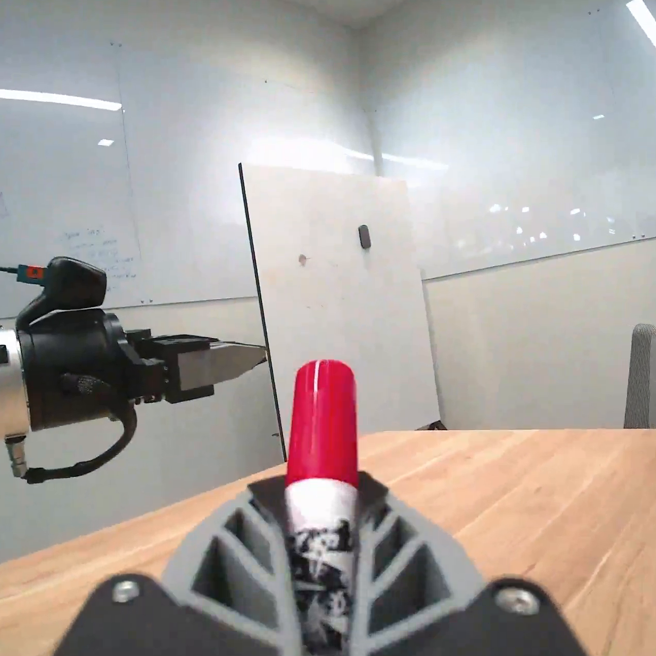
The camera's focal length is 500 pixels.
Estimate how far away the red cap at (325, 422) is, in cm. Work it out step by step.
Real size ~ 1.8 cm
Opposite edges: (292, 421), (357, 424)
Size in pixels = sqrt((357 - 292)**2 + (424 - 421)**2) = 65 px
Distance from the camera = focal length * real size / size in pixels = 500 * 1.8 / 65 = 13.8 cm
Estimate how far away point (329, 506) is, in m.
0.116
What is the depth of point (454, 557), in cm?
8.8
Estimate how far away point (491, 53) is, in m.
2.658
